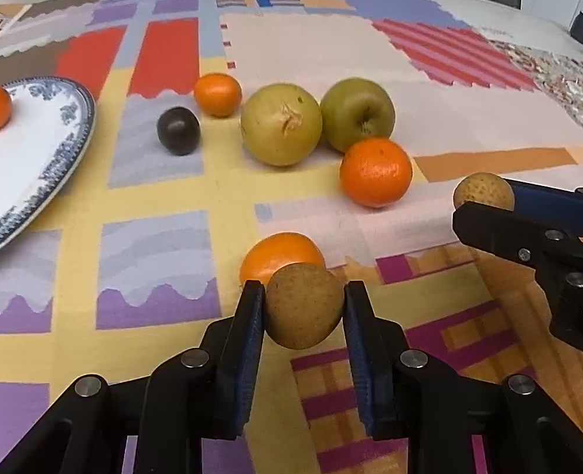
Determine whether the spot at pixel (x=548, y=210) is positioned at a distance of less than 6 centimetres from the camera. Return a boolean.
False
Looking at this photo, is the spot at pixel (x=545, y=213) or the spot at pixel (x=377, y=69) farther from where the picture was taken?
The spot at pixel (x=377, y=69)
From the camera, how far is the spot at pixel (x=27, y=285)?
15.3 centimetres
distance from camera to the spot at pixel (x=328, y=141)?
22.0 centimetres
